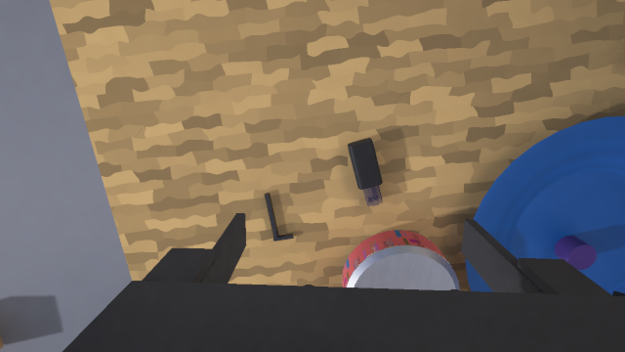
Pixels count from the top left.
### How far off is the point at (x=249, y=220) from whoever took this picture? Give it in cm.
Approximately 28.8 cm

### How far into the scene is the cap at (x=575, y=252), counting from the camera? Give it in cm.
Approximately 27.3 cm

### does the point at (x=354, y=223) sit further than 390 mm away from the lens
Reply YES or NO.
NO

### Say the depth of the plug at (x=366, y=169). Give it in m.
Approximately 0.263 m

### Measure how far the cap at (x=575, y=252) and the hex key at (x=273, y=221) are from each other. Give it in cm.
Approximately 22.8 cm

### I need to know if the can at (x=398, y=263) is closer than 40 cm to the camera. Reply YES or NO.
YES

